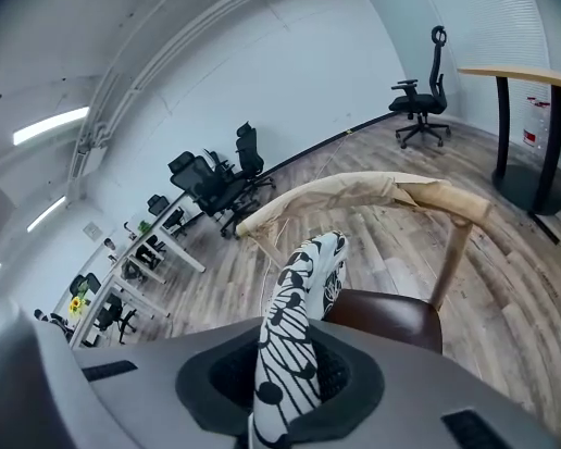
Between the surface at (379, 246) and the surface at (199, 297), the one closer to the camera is the surface at (379, 246).
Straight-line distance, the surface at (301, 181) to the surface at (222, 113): 2.15 metres.
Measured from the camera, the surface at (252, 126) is 2.89 metres away.
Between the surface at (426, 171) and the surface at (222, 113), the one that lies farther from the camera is the surface at (222, 113).
